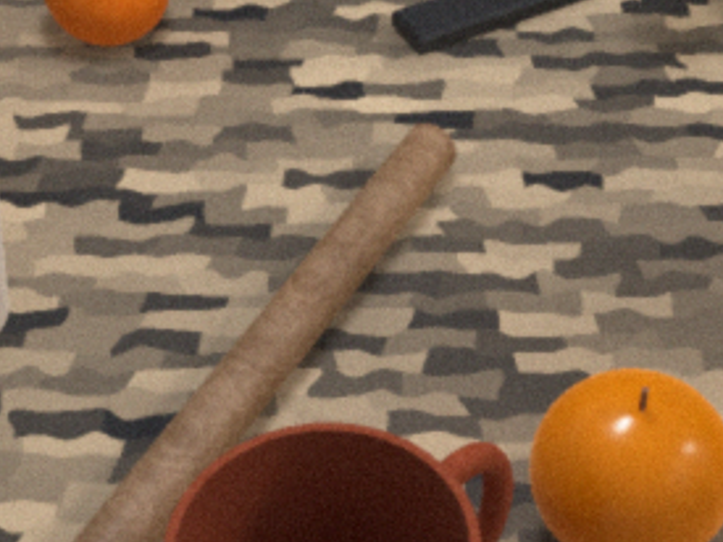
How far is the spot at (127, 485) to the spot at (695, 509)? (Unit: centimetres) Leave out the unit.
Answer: 19.9
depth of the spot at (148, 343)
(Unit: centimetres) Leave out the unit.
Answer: 59.4
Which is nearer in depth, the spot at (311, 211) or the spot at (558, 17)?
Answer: spot at (311, 211)
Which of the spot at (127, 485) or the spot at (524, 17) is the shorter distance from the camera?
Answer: spot at (127, 485)
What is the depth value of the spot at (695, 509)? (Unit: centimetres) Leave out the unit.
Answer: 46.6
